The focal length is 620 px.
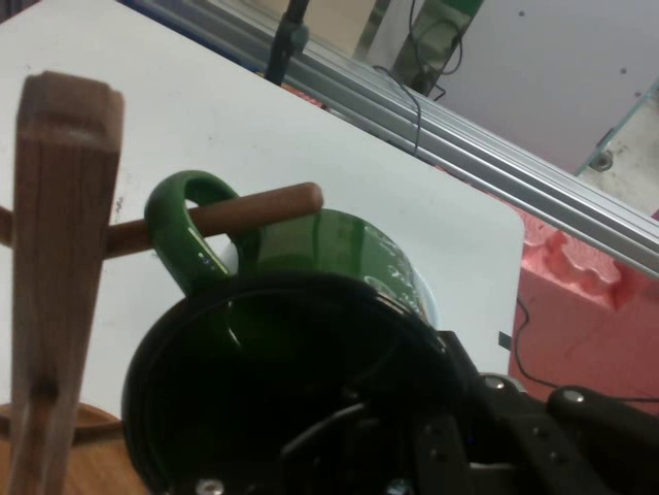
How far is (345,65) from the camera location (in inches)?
37.27

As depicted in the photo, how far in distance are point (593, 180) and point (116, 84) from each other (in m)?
1.98

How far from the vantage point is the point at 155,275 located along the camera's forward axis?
51.7cm

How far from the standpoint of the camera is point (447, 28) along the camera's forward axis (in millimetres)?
1052

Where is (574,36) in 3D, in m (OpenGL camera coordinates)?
(0.392, 0.338, -1.012)

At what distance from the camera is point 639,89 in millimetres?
1033

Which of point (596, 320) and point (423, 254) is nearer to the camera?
point (423, 254)

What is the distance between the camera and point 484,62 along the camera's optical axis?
106.9 centimetres

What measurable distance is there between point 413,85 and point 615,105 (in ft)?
1.12

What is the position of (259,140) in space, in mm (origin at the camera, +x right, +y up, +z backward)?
(-76, 115, -677)

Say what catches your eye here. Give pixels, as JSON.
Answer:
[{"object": "peg", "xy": [251, 210]}]

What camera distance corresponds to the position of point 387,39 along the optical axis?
1092mm

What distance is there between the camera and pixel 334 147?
2.347 ft

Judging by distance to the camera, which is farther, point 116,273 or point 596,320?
point 596,320

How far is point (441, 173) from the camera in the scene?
0.76 meters

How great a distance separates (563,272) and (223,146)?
0.73m

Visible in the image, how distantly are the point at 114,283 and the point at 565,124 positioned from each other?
2.859 feet

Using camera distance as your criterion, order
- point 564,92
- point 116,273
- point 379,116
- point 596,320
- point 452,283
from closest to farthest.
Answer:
point 116,273
point 452,283
point 379,116
point 564,92
point 596,320
